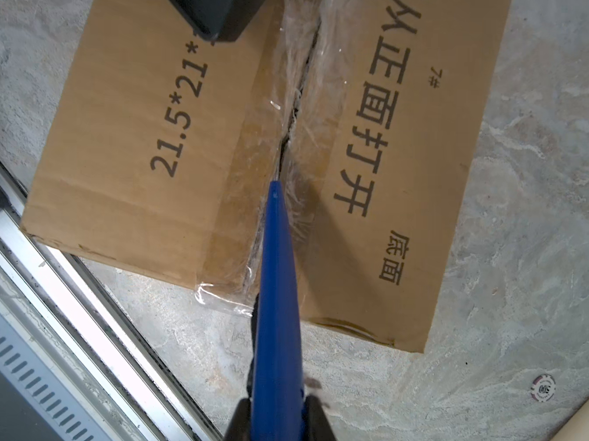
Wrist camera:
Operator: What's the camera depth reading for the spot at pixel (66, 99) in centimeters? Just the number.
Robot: 13.2
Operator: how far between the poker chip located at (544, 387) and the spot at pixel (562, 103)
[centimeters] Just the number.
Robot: 37.8
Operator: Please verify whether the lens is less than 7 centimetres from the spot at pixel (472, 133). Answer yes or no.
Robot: no
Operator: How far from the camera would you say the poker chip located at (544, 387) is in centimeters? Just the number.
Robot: 45.2
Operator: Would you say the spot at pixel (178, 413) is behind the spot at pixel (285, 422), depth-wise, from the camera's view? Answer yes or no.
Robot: yes
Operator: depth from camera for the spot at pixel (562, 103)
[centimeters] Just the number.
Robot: 43.4
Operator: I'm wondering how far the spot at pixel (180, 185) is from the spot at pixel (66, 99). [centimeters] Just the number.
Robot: 6.1
